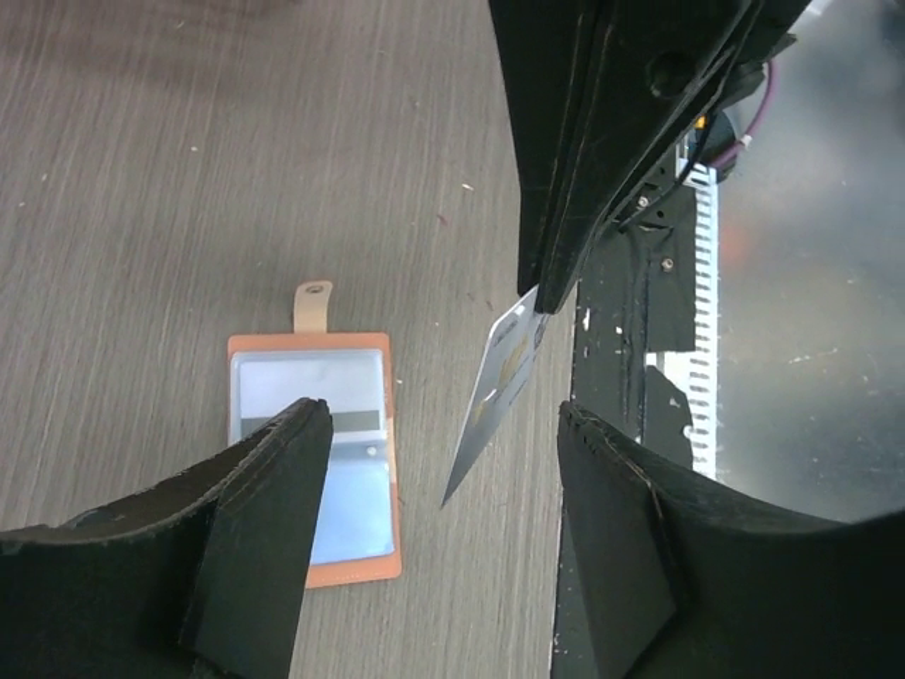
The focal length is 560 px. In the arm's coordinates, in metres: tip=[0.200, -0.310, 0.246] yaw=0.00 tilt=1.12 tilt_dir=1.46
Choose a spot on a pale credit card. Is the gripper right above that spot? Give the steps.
Pale credit card: at (516, 333)
Going straight down, the gripper lands at: (367, 445)
Gap right in the picture ~ 0.019 m
Gap up in the picture ~ 0.021 m
Picture right, in the arm's axes = (cos(yaw), sin(yaw)) = (cos(0.00), sin(0.00)) = (1.000, 0.000)
Picture up, in the arm's axes = (-sin(yaw), cos(yaw)) = (0.000, 1.000)
Move = gap right * picture right + gap up * picture up = 0.019 * (1.000, 0.000) + 0.021 * (0.000, 1.000) = (0.019, 0.021) m
Goal = tip + move = (0.200, -0.310) + (0.019, 0.021) = (0.219, -0.289) m
Length of the move = sqrt(0.019**2 + 0.021**2) = 0.028 m
Lined up (within 0.02 m)? 0.028 >= 0.02, so no
